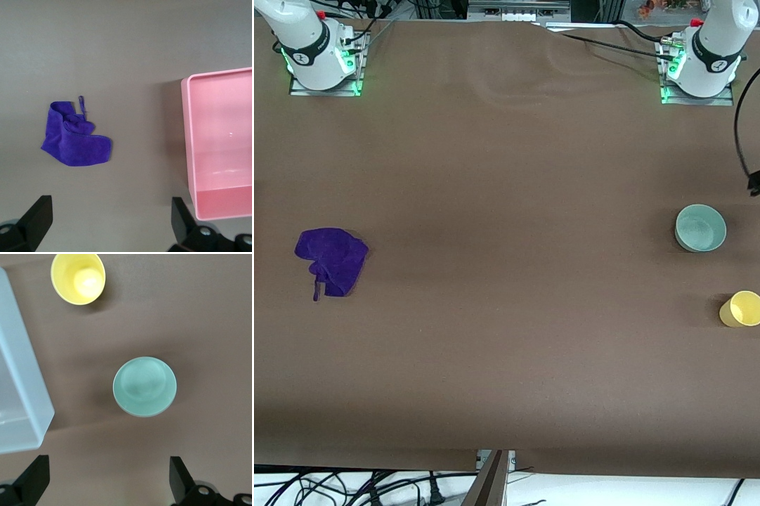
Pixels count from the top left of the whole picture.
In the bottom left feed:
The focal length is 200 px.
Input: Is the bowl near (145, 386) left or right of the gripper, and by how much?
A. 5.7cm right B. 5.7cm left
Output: A.
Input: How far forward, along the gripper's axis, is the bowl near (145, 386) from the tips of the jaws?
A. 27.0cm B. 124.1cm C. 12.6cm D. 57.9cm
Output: A.
